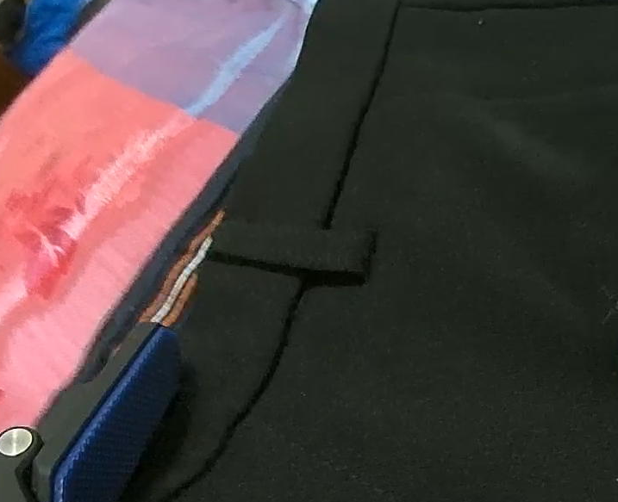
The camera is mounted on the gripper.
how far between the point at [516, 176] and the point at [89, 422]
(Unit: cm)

I'd say 10.2 cm.

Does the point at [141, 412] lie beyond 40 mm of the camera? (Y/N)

Y.

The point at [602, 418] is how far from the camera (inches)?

About 3.4 in.

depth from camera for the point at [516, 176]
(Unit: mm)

About 114 mm from the camera.

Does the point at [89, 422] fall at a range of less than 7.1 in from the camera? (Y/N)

Y.

